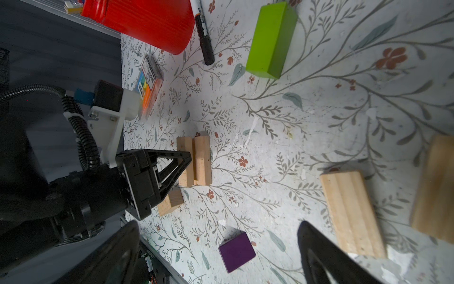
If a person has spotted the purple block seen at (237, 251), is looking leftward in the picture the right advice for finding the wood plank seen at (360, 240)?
No
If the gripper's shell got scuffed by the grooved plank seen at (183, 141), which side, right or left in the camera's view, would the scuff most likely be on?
Left
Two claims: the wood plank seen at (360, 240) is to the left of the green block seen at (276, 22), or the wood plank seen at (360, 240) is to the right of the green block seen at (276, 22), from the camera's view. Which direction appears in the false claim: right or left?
Left
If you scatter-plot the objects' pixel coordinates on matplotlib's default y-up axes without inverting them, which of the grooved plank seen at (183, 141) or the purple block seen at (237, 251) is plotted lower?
The grooved plank
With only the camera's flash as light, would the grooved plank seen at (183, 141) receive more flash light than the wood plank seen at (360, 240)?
No
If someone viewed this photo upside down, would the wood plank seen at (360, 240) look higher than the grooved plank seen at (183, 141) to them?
Yes
